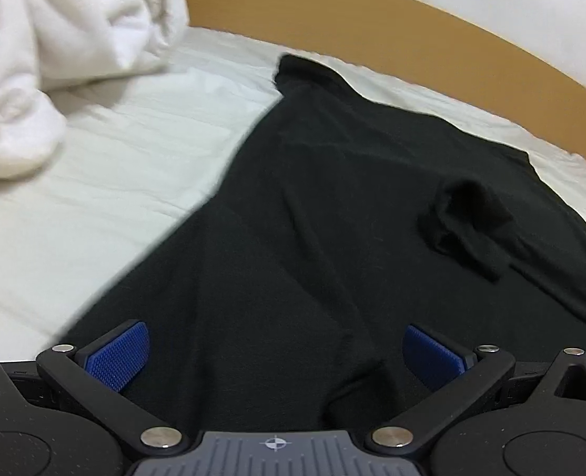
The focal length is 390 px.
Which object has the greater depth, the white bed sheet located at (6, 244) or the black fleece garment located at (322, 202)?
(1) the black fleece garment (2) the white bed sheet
1
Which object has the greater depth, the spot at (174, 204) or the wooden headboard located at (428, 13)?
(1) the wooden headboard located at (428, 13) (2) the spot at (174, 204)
1
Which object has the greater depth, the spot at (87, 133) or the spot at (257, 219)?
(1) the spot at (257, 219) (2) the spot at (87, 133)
2
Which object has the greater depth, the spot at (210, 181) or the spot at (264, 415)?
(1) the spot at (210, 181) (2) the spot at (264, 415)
1
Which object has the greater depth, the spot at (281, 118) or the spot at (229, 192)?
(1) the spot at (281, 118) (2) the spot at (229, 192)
1
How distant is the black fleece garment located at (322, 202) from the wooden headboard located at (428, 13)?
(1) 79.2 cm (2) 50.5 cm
1
